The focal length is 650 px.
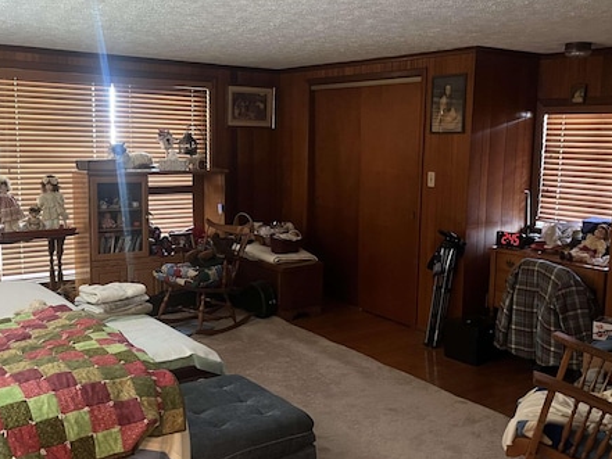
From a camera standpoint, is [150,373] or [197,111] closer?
[150,373]

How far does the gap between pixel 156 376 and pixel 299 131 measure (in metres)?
4.14

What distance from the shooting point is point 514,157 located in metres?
4.97

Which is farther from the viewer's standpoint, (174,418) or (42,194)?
(42,194)

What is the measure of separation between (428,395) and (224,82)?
346 cm

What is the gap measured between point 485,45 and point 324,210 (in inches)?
90.6

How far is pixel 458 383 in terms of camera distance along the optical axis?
13.7 ft

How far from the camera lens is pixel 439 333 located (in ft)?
16.0

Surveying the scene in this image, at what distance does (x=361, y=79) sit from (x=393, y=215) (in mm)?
1205

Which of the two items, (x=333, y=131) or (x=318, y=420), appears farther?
(x=333, y=131)

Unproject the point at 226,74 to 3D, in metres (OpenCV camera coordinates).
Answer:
(-0.73, -1.43, 6.00)

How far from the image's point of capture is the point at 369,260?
18.8ft

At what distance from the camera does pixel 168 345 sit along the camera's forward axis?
11.1ft

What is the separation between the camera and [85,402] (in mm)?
2172

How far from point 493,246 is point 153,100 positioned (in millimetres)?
3107

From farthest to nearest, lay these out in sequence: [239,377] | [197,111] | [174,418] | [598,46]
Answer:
[197,111] > [598,46] > [239,377] > [174,418]

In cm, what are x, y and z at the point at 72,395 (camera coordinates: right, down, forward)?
(-76, 55, 217)

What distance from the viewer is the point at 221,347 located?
4.77 metres

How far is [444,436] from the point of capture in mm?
3414

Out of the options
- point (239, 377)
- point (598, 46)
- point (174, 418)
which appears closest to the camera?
point (174, 418)

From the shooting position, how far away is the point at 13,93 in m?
4.96

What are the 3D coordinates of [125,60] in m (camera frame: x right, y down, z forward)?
(-1.48, -1.39, 5.39)

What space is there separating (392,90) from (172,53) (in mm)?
1784
